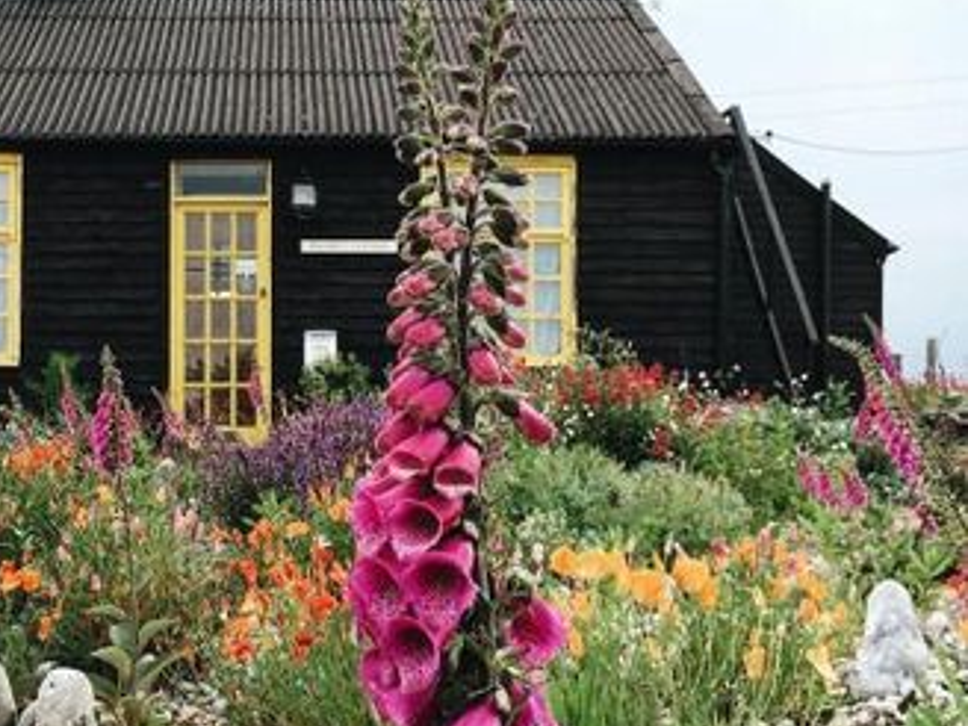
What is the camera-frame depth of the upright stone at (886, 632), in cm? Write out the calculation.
Edges: (895, 580), (871, 699)
Real span across the view ~ 35.5 cm
Span in pixels = sqrt((895 - 871)**2 + (699 - 580)**2) = 121 px
Focal length ~ 1800 px
Depth = focal length * real span / span in pixels = 1800 * 35.5 / 121 = 528.1 cm
